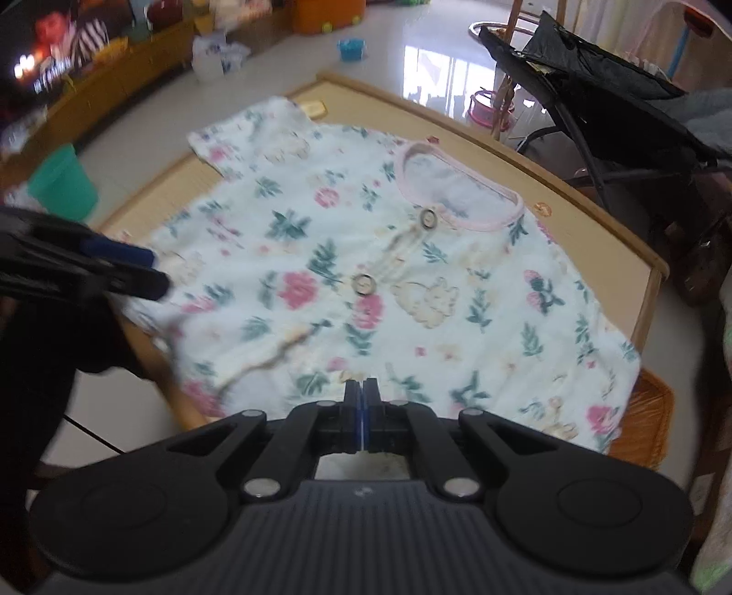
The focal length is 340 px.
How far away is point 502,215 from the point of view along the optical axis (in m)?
0.27

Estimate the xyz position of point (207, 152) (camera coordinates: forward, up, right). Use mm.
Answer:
(328, 173, -174)

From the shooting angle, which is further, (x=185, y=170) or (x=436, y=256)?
(x=185, y=170)

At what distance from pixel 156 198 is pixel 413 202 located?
0.890ft

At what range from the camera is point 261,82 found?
1335 millimetres

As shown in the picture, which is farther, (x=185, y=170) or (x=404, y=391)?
(x=185, y=170)

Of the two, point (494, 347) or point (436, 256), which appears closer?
point (494, 347)

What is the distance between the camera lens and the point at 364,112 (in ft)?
1.18

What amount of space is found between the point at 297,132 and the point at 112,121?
1893 millimetres

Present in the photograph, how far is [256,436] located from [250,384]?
0.14 meters

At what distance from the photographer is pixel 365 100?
1.228 feet

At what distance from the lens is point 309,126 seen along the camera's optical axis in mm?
336

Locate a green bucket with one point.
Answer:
(62, 182)

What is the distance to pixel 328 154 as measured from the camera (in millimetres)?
315

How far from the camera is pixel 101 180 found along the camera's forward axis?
1084mm

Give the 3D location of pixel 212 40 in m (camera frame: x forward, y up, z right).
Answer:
(1.332, 1.493, -0.834)

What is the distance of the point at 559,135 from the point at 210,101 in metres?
1.54

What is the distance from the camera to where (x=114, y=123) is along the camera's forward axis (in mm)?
1317
